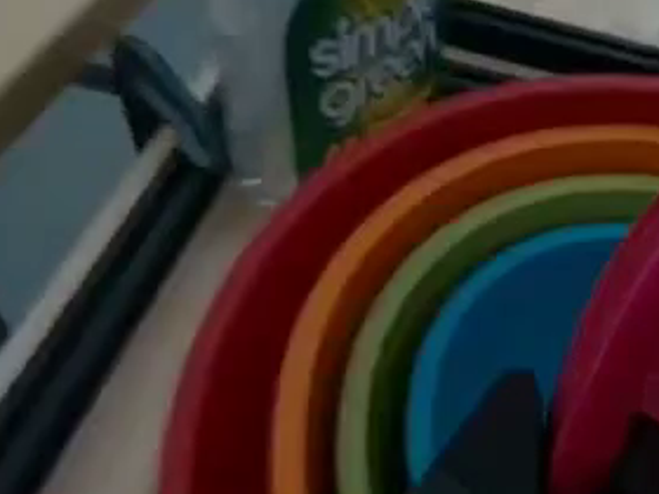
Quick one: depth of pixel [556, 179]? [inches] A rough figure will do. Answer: It's about 9 in away.
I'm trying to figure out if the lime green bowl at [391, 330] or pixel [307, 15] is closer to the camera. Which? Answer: The lime green bowl at [391, 330], I think.
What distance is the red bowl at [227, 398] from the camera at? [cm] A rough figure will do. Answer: Close to 18 cm.
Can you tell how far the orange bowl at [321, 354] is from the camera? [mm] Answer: Roughly 193 mm from the viewpoint.
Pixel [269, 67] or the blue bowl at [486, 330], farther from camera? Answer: It's pixel [269, 67].
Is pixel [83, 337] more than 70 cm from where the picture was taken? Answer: Nope.
